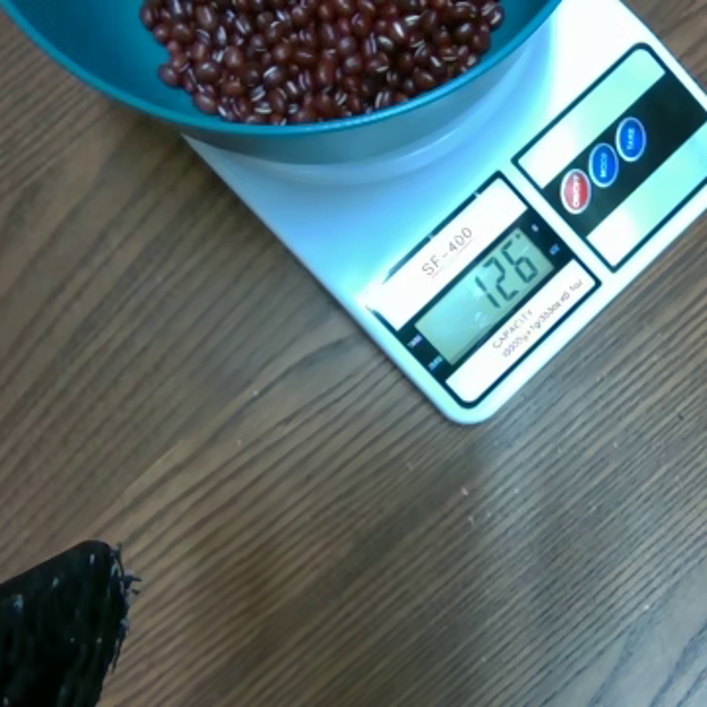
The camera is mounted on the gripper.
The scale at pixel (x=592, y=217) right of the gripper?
Yep.
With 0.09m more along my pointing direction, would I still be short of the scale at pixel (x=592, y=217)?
Yep.
